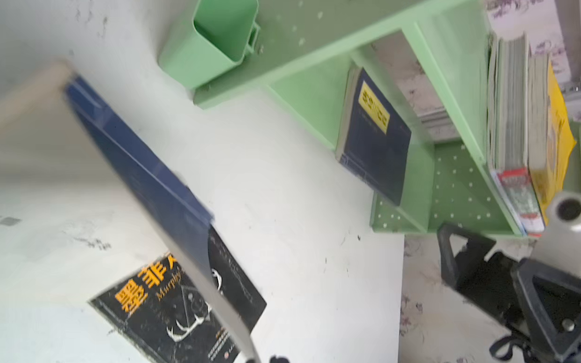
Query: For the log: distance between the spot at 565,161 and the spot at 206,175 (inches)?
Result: 20.8
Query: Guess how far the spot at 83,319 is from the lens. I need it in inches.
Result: 11.5
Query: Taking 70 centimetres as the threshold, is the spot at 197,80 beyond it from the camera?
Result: no
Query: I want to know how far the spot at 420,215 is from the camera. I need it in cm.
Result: 62.5
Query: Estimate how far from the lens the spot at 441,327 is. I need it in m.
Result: 0.841
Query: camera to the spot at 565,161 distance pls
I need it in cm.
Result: 49.9
